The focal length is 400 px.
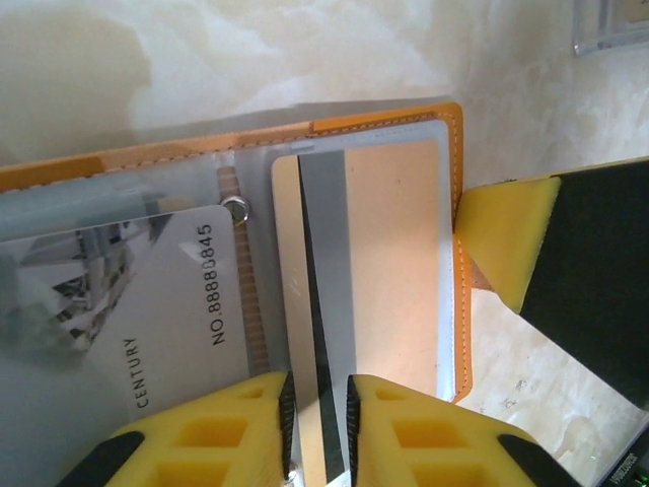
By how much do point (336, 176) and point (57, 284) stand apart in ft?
0.190

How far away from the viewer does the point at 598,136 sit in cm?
18.6

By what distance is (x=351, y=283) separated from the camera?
9.8cm

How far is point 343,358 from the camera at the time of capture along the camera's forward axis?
0.330 feet

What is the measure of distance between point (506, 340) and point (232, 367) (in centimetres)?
13.5

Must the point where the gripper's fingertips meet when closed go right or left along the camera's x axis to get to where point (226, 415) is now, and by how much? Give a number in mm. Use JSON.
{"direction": "left", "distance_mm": 17}

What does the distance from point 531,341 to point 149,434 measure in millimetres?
179

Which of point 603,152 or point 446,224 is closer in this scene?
point 446,224

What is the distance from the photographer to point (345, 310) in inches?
3.87

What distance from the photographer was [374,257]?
0.102 meters

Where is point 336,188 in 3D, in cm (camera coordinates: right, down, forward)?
(0.4, -1.3, 9.1)

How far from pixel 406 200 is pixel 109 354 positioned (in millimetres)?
76

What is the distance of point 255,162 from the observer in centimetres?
8.2

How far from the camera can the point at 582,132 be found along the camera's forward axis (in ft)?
0.579

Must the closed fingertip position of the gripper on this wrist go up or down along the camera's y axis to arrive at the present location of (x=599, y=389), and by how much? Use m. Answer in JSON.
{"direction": "down", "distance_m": 0.060}

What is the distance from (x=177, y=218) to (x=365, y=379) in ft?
0.166

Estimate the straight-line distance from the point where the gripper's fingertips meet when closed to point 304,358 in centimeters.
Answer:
0.9

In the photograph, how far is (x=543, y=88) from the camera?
150mm

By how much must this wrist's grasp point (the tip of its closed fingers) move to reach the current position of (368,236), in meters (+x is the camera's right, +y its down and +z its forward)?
(0.012, -0.037, 0.006)

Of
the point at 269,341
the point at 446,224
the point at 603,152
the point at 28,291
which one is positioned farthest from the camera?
the point at 603,152

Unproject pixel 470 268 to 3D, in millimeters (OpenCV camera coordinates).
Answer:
(52, 7, 135)

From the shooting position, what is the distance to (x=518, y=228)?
0.327 ft

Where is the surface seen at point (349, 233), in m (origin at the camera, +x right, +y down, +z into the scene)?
(0.008, -0.003, 0.096)

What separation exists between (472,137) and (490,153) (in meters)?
0.013

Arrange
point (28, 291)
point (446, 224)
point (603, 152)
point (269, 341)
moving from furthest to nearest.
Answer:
point (603, 152)
point (446, 224)
point (269, 341)
point (28, 291)

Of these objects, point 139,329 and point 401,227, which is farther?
point 401,227

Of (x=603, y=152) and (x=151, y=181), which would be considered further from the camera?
(x=603, y=152)
